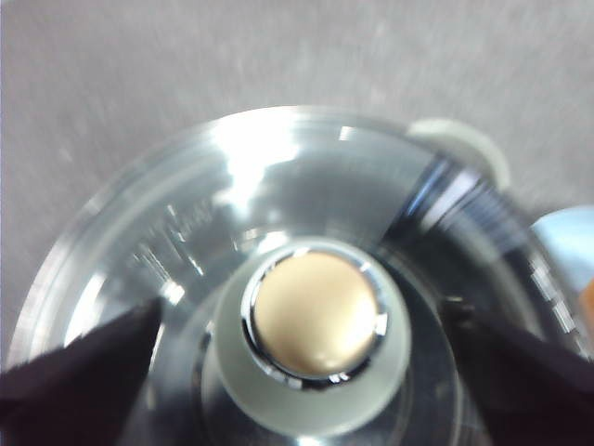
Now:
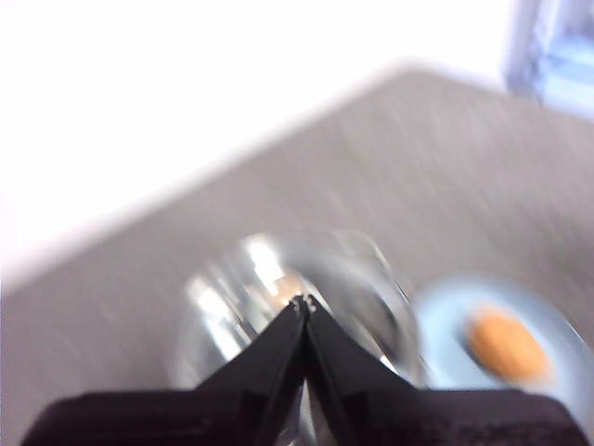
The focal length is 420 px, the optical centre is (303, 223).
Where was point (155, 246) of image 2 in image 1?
[65, 75]
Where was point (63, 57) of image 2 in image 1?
out of view
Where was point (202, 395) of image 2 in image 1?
on the gripper
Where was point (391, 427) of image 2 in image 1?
on the gripper
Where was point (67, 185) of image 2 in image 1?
out of view
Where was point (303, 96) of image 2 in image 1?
out of view
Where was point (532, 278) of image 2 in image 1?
out of view
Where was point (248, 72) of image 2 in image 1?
out of view
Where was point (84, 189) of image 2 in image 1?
out of view
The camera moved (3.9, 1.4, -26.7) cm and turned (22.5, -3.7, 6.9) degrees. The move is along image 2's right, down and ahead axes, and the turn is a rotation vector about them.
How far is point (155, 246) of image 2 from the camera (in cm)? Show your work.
Same point in image 1: (65, 75)
Lens distortion: small
With the camera's turn undone = (65, 75) rotated by (-22.5, 3.7, -6.9) degrees = (104, 273)
Disparity in x = 104 - 155 = -51 px
Pixels from centre = 104 - 303 = -199 px
Depth = (focal length * move right - pixels from centre * move ahead) / disparity = (420 * 3.9 - (-199) * (-26.7)) / (-51) = (1638 - 5313.3) / (-51) = -3675.3 / (-51) = 72.1 cm
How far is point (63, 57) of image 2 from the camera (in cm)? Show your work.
Same point in image 1: out of view, so can't triangulate
Depth ≈ 60.7 cm
